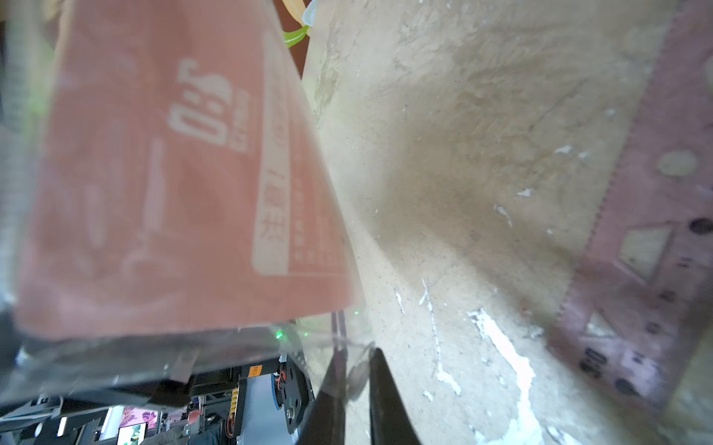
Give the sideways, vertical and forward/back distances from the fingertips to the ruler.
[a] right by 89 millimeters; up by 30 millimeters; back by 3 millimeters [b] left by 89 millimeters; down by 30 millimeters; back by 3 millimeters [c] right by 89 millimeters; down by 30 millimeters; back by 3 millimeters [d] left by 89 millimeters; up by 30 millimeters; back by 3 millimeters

[a] right by 89 millimeters; up by 30 millimeters; back by 3 millimeters

